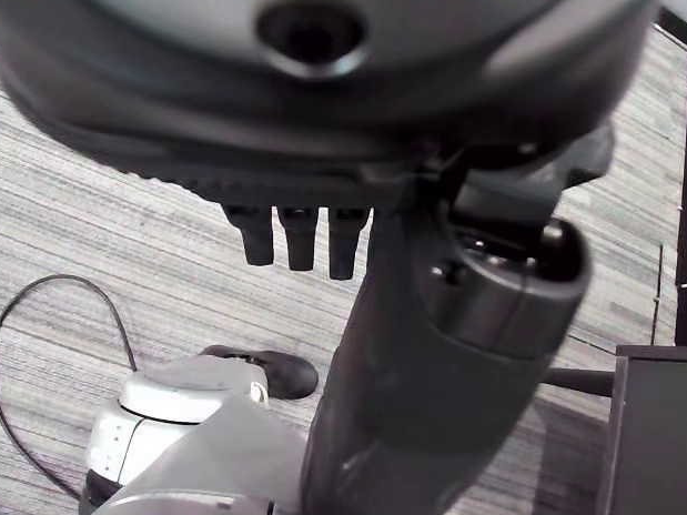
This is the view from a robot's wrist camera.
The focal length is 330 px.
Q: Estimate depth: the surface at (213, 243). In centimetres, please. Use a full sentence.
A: By my estimate, the surface at (213, 243) is 60.9 centimetres from the camera.
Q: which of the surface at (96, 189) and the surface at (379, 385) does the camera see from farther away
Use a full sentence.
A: Of the surface at (96, 189) and the surface at (379, 385), the one farther from the camera is the surface at (96, 189).
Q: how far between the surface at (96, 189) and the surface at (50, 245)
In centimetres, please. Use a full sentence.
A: The real-world distance between the surface at (96, 189) and the surface at (50, 245) is approximately 11.7 centimetres.
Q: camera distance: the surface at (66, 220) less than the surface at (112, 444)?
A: No.
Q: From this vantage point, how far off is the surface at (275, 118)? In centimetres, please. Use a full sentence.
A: In this image, the depth of the surface at (275, 118) is roughly 4.9 centimetres.
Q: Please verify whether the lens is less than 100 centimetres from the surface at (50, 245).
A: Yes.
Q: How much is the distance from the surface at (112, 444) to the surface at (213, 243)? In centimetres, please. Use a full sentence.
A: The estimated distance from the surface at (213, 243) to the surface at (112, 444) is 42.4 centimetres.
